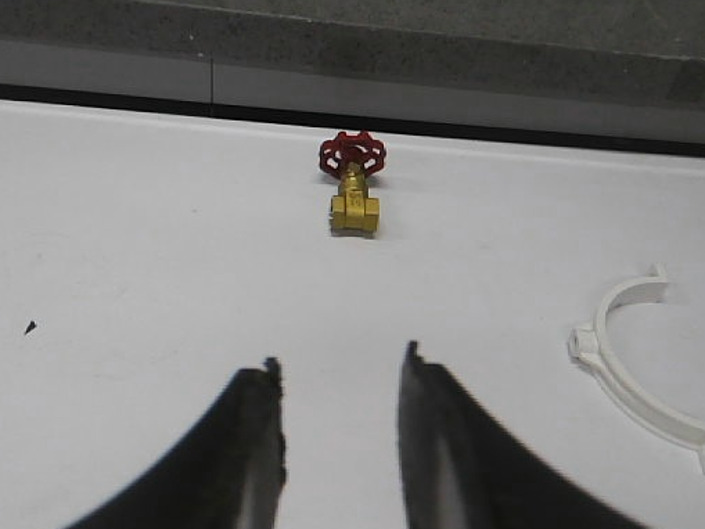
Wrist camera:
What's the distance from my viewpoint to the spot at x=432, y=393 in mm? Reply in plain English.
It's about 106 millimetres away.
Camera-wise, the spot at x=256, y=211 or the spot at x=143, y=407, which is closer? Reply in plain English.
The spot at x=143, y=407 is in front.
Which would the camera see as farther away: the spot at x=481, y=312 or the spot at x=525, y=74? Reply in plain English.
The spot at x=525, y=74.
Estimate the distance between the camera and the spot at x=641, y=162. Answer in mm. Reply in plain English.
I'd estimate 605 millimetres.
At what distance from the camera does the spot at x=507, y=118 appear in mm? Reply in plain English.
Close to 589 millimetres.
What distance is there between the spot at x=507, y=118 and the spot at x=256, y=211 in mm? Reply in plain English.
About 239 millimetres, straight-line.
